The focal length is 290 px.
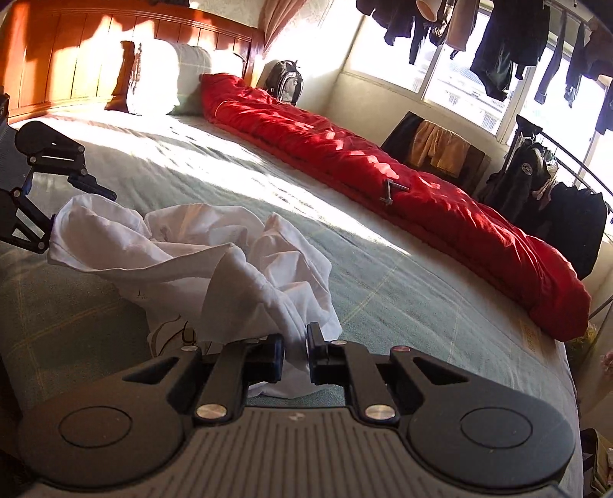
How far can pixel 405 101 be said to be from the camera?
2.063m

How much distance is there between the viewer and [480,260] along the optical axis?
0.670 m

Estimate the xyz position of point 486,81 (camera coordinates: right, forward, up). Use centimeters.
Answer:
(128.3, 131.2, 123.6)

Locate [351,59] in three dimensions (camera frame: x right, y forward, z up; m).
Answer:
(0.525, 2.192, 1.956)

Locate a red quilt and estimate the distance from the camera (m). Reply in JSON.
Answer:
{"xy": [383, 172], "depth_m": 0.860}

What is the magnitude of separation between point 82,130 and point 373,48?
8.299ft

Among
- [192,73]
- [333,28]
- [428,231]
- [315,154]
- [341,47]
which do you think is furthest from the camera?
[341,47]

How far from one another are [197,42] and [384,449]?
163.3 centimetres

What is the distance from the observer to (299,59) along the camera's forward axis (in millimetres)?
1821

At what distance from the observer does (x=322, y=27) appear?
67.82 inches

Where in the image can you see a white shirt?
(230, 264)

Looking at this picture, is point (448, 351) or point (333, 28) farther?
point (333, 28)

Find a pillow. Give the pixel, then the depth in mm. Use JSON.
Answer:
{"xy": [169, 81], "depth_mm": 976}

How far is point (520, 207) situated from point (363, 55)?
2.023 meters

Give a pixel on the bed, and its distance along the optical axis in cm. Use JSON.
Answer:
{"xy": [402, 291], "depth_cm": 47.9}

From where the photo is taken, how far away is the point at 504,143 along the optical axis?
5.705 feet

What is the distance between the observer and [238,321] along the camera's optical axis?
130 mm

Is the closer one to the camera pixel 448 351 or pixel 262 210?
pixel 448 351

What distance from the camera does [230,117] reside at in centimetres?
103.0

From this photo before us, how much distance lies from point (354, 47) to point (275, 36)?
121.9 cm

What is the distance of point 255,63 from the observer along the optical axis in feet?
4.694
